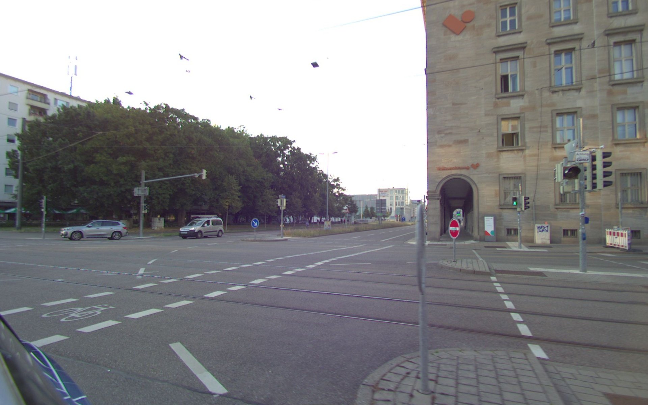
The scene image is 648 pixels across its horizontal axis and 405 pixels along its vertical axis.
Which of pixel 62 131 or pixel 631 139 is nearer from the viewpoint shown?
pixel 631 139

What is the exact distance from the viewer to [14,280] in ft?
27.6

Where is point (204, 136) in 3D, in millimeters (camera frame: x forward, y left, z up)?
(45235, 15437, 8418)

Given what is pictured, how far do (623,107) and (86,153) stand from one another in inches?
1843

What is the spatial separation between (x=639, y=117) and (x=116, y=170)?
43322mm

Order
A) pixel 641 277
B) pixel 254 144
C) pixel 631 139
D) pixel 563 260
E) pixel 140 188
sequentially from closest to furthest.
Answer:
pixel 641 277, pixel 563 260, pixel 631 139, pixel 140 188, pixel 254 144

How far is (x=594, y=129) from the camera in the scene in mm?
22282

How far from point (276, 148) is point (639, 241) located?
54.6 m

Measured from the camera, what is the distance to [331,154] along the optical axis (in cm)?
3720

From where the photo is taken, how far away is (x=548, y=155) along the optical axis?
23.1m

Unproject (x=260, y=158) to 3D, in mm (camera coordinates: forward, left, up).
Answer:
(70677, 12221, 8816)

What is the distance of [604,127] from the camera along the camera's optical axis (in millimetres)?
22099

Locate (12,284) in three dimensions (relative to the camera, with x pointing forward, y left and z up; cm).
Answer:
(782, 712, -187)

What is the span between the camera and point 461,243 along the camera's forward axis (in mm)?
24248

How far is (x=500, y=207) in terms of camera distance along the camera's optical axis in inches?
948

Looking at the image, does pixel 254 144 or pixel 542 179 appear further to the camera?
pixel 254 144

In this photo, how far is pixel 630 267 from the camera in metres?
11.7

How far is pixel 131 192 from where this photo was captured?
35.9 metres

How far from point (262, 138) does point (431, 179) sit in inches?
1832

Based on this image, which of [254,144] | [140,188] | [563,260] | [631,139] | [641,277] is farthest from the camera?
[254,144]

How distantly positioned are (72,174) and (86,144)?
350 centimetres

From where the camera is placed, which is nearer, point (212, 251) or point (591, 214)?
point (212, 251)

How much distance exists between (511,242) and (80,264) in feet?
81.9
